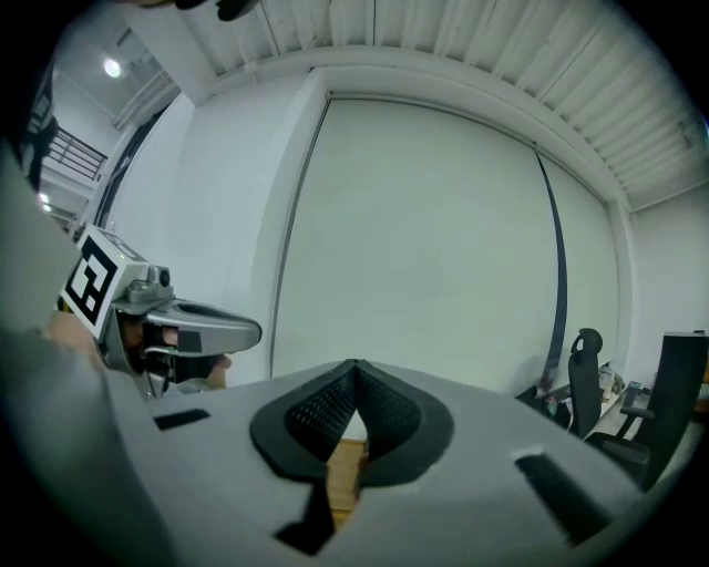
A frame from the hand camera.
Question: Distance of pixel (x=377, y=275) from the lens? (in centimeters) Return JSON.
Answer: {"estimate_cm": 71}

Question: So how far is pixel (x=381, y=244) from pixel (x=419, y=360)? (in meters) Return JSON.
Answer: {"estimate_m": 0.55}

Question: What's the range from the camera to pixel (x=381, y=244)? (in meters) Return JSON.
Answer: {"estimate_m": 0.73}

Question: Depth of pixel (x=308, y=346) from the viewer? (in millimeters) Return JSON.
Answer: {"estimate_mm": 662}

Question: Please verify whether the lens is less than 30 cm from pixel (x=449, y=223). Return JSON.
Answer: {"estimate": false}

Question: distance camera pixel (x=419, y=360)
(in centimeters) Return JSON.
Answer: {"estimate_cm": 68}

